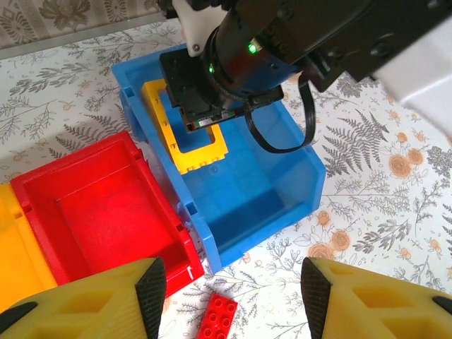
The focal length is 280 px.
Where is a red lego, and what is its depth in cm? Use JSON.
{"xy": [217, 318], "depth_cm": 31.1}
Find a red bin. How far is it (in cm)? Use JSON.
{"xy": [106, 212], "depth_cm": 33.9}
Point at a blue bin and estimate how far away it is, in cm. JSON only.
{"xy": [296, 191], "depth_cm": 34.5}
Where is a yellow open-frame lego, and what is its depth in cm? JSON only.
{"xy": [185, 138], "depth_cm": 38.7}
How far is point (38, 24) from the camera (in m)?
0.399
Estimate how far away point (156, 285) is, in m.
0.085
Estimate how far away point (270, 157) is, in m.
0.371
